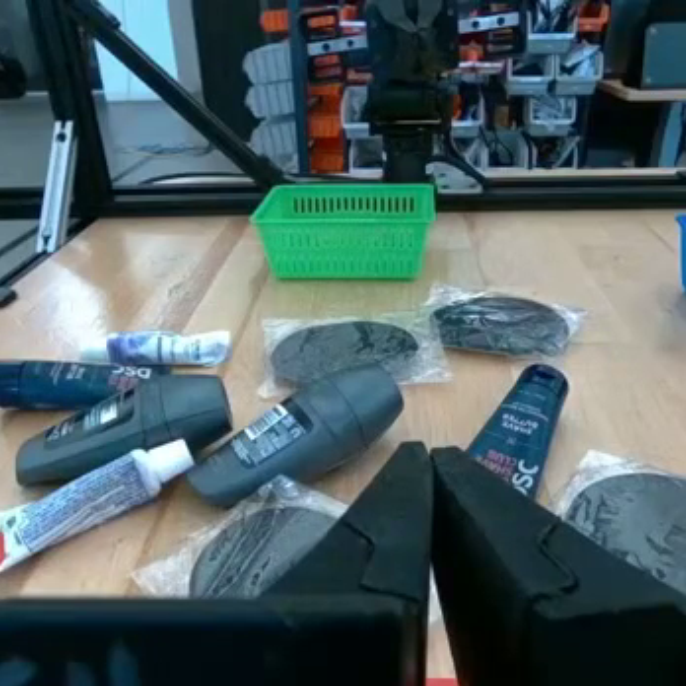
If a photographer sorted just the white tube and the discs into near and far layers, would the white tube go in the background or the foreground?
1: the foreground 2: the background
1
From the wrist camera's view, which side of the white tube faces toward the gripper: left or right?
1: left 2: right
2
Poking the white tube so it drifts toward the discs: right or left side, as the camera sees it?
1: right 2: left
2
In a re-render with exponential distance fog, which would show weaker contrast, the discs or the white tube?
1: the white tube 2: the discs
2
